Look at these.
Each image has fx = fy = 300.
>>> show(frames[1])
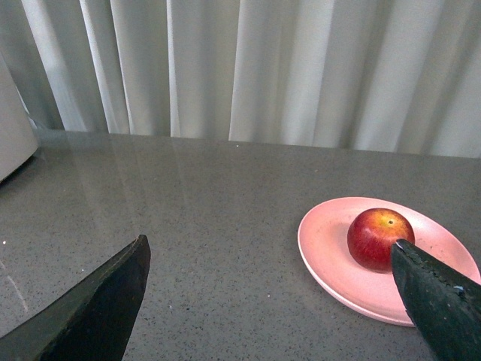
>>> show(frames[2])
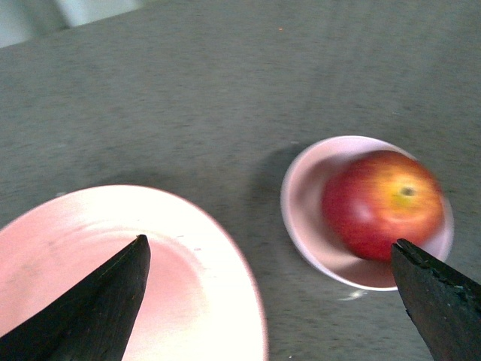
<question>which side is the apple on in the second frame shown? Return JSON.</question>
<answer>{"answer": "right"}</answer>
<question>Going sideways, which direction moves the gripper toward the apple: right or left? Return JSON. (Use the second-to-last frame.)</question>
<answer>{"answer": "right"}</answer>
